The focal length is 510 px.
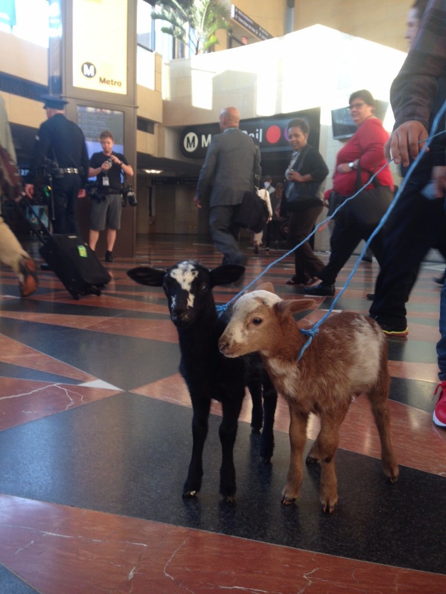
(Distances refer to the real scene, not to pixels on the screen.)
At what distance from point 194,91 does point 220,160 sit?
1394 centimetres

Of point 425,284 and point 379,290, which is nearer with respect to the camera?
point 379,290

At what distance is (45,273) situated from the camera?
292 inches

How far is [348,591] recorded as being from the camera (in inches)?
44.3

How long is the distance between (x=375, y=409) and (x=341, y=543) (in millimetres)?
482

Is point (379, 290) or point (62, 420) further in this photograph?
point (379, 290)

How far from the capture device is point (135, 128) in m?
9.47

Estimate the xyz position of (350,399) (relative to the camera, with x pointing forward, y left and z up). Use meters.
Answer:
(1.53, -0.38, -0.31)

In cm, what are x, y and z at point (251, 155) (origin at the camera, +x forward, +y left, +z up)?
(557, -31, 154)

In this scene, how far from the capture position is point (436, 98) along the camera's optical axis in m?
2.38

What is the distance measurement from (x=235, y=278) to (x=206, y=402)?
40 cm

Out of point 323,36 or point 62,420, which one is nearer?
point 62,420

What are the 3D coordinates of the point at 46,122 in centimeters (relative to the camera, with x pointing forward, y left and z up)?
(637, 219, 217)

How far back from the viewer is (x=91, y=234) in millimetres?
8125

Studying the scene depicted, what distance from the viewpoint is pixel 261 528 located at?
1376 mm

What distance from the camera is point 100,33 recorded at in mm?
8766

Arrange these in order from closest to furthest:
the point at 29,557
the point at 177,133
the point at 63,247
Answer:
the point at 29,557, the point at 63,247, the point at 177,133

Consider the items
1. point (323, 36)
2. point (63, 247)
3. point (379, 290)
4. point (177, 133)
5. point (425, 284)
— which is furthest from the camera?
point (177, 133)

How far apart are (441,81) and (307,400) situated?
175 cm

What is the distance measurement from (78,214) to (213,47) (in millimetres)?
16598

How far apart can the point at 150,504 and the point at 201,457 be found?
194 mm

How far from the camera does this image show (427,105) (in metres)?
2.09

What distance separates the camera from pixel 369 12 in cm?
1941
